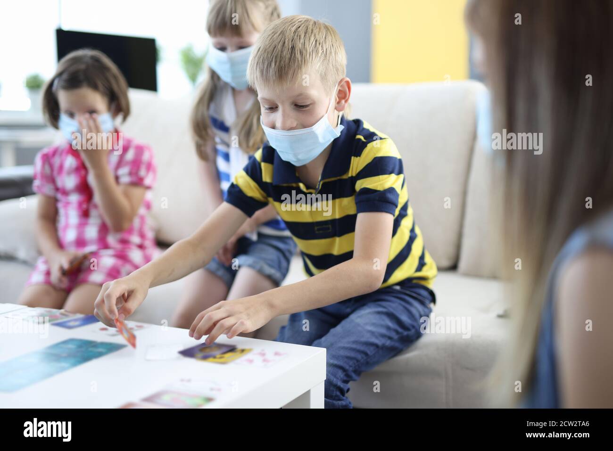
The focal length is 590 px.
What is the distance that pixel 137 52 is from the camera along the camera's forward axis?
2.53 m

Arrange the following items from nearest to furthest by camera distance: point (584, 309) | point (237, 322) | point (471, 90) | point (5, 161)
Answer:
point (584, 309) → point (237, 322) → point (471, 90) → point (5, 161)

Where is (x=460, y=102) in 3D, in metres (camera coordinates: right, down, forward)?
(0.44, -0.35, 1.72)

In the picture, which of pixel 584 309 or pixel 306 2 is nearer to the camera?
pixel 584 309

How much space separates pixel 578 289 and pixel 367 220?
63 cm

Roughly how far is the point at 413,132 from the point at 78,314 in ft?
3.48

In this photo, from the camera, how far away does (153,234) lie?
200 cm

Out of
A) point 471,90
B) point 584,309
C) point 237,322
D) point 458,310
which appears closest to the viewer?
point 584,309

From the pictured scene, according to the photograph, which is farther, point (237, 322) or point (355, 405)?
point (355, 405)

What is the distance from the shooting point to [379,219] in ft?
3.48

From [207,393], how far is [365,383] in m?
0.63

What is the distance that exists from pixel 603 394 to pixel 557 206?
0.51 ft

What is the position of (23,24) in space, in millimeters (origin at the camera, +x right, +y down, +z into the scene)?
(-1678, -1195, 3531)

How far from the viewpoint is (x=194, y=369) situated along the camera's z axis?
803mm

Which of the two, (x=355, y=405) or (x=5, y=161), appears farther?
(x=5, y=161)

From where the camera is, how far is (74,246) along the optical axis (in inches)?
67.3

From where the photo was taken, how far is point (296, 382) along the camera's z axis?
0.82m

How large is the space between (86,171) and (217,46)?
1.94ft

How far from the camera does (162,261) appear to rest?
110 centimetres

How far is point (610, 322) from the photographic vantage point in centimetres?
43

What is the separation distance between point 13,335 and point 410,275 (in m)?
0.76

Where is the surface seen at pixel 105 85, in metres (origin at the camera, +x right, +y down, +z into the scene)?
(-0.56, -0.39, 1.67)

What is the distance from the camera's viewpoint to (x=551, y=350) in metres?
0.50
